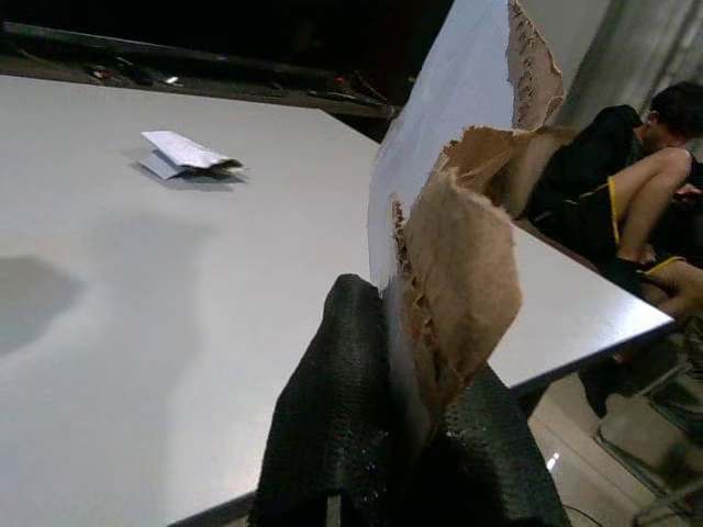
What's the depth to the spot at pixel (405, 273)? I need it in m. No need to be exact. 0.07 metres
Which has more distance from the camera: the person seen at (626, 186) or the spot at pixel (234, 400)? the person seen at (626, 186)
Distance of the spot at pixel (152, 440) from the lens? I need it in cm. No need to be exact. 19 centimetres
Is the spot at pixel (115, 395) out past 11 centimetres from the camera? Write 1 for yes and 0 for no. 1
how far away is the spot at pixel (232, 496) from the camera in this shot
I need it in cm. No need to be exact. 18 centimetres
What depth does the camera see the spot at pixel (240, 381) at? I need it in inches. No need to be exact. 9 inches
